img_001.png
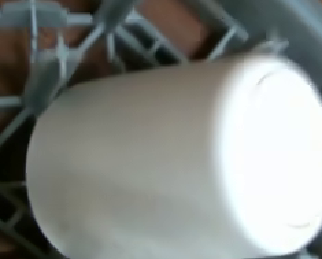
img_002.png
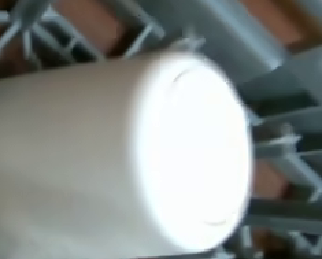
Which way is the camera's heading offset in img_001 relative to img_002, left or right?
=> left
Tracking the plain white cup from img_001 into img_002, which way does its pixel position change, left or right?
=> left
